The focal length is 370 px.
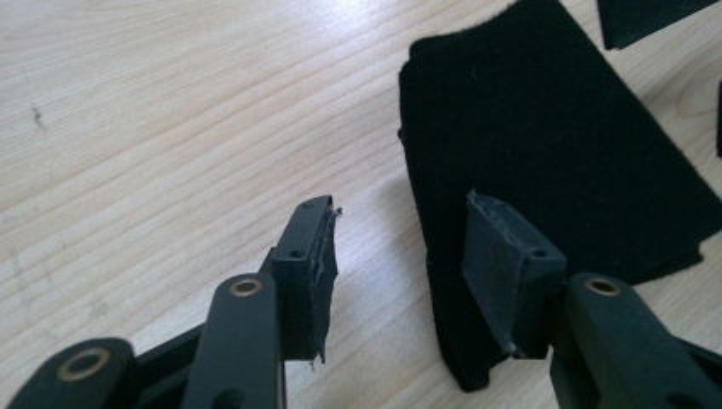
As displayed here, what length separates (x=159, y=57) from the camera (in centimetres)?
18.3

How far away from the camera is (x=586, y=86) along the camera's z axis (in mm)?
112

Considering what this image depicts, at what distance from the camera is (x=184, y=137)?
161mm

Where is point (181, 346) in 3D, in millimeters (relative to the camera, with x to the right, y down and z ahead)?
(-32, 25, 65)

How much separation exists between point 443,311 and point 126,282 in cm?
11.1

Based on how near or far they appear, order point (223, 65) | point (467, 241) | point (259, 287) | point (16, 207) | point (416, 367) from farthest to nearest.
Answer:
point (223, 65), point (16, 207), point (416, 367), point (467, 241), point (259, 287)

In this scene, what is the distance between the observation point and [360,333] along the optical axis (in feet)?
0.41

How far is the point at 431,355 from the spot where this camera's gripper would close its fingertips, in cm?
4.5

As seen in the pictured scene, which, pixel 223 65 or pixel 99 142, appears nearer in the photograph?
pixel 99 142

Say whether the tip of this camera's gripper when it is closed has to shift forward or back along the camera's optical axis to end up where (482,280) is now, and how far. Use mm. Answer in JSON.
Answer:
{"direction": "back", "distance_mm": 25}

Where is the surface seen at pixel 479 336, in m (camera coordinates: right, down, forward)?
(0.033, 0.036, 0.102)

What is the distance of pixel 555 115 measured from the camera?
113 millimetres

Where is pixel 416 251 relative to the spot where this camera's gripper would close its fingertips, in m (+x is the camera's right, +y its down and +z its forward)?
(0.011, 0.010, 0.024)

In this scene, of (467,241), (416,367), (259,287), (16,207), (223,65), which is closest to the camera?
(259,287)

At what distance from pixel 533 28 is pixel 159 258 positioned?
14.9 cm

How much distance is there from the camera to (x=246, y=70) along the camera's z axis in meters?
0.18

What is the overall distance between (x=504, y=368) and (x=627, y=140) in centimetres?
8.0

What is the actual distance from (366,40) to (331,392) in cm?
16.2

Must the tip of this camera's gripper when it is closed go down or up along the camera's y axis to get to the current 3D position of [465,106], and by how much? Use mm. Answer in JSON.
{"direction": "up", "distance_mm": 36}

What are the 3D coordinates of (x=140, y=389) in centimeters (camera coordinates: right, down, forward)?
(-3.6, 3.0, 5.9)

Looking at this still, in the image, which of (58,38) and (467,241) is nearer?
(467,241)

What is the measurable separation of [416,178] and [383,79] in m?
0.09

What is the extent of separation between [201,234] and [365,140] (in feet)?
0.25

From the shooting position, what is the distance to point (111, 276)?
13.2 centimetres

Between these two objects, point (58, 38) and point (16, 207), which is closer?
point (16, 207)

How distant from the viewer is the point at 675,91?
0.572ft

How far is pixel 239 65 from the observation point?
18.1 cm
